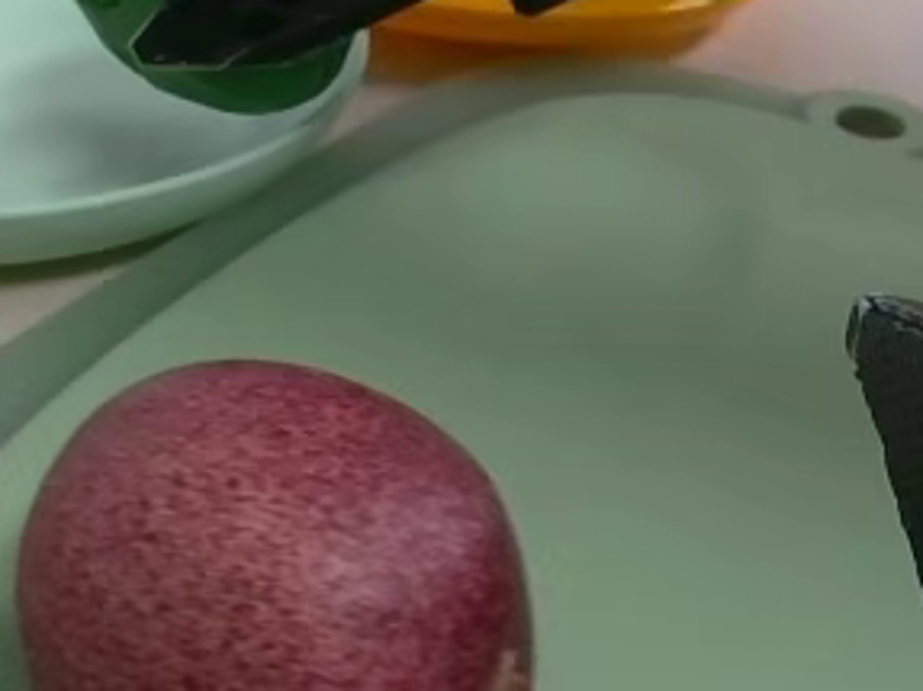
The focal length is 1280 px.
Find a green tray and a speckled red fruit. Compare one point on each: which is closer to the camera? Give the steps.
Green tray: pixel (606, 268), depth ≈ 28.0 cm
Speckled red fruit: pixel (278, 612), depth ≈ 13.4 cm
Compare the depths: 13.4 < 28.0
Closer: speckled red fruit
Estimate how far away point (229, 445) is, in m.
0.15
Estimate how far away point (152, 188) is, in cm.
26.4
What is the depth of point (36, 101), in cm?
33.6
